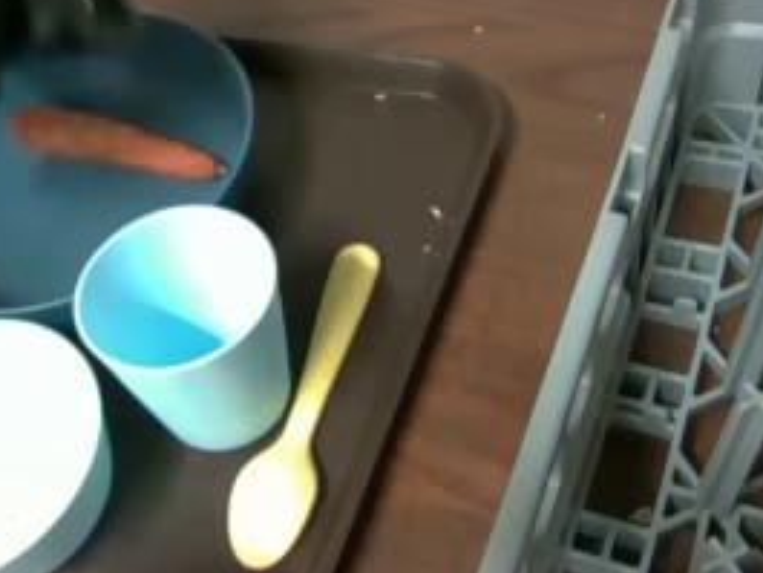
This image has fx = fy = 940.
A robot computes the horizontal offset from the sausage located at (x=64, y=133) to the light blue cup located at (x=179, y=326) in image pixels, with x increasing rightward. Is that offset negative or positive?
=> positive
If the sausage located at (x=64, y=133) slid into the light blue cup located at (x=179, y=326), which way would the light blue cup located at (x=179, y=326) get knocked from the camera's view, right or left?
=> right
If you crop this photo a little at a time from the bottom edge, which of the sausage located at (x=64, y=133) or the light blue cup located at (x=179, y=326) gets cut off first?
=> the light blue cup
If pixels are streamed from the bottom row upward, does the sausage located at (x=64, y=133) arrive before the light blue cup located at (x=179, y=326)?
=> no
